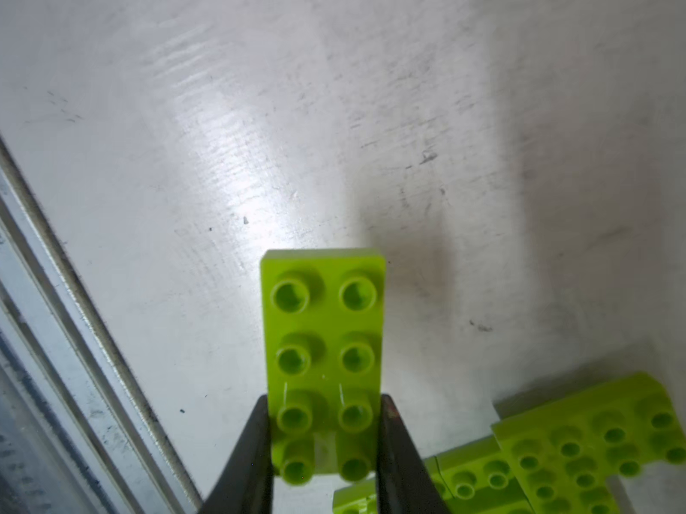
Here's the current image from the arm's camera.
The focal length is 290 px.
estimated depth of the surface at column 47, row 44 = 12 cm.
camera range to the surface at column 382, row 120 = 12 cm.
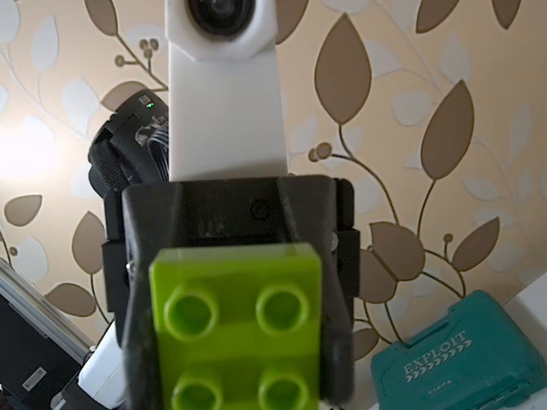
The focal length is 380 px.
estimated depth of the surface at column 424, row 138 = 72 cm.
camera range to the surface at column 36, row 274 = 78 cm.
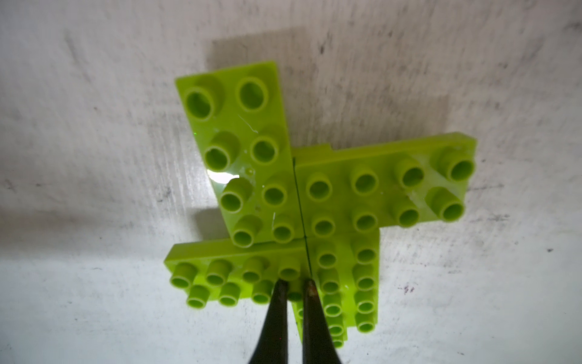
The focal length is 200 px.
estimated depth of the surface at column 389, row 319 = 14 cm.
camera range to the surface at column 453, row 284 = 13 cm.
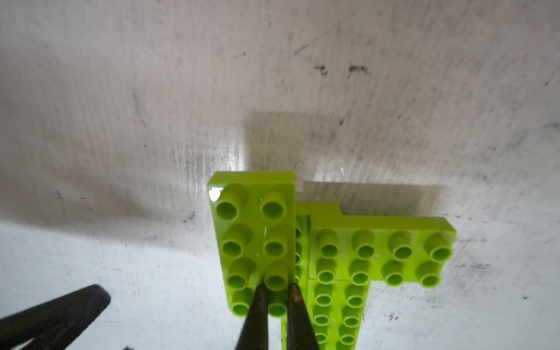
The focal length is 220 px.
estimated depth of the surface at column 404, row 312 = 15 cm.
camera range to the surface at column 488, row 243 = 13 cm.
